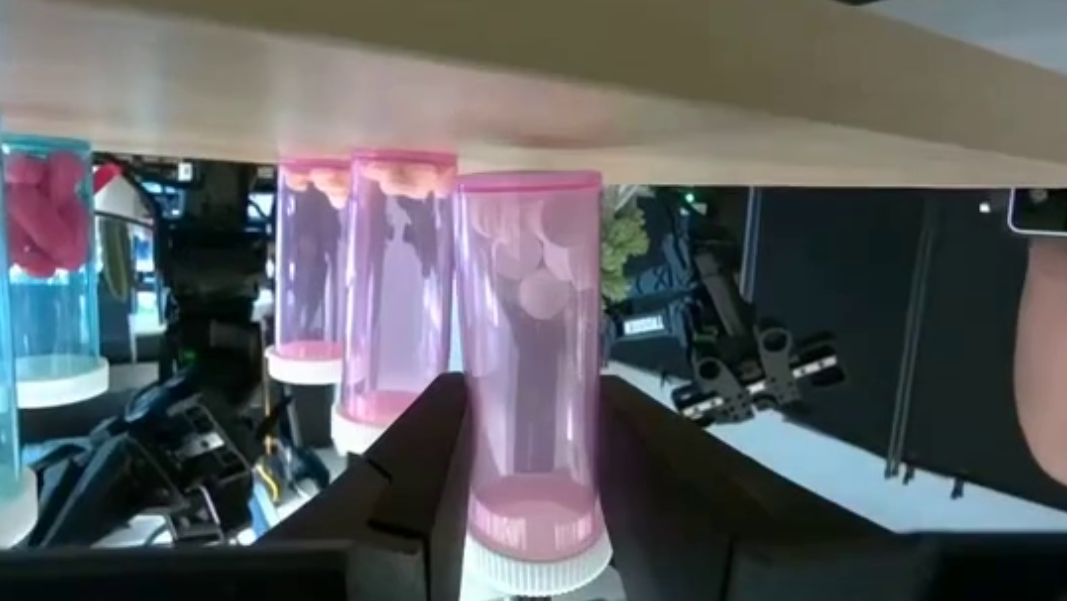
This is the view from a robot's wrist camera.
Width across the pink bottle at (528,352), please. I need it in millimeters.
19 millimeters
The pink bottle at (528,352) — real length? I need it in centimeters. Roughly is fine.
6 centimeters
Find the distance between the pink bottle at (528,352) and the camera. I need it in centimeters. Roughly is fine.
9 centimeters
